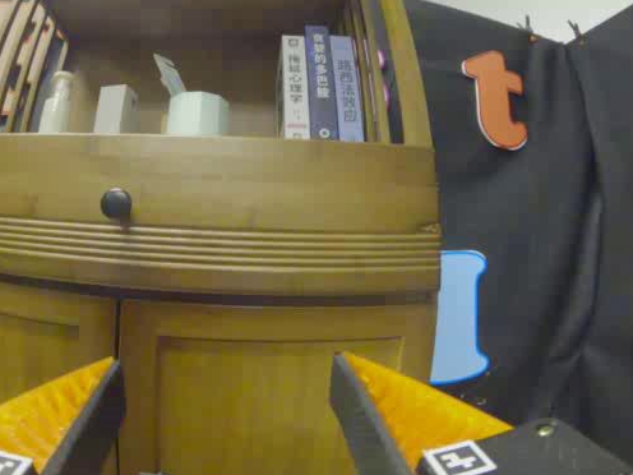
- please estimate depth for point [380, 226]
(Unit: centimetres) Digits only.
= 32.6
- At what distance from the camera does point [347, 231] appear (centimetres)? Digits only.
= 31.9
- How far apart, point to point, are point [267, 324] and point [120, 290] (centimetres)? Digits only.
= 11.9
- Find the depth of point [190, 287]. (Unit: centimetres) Digits only.
= 28.7
- depth of point [120, 290]
(Unit: centimetres) Digits only.
= 29.2
- Straight-line distance, point [361, 281] to point [244, 340] (centimetres)? Digits only.
= 10.4
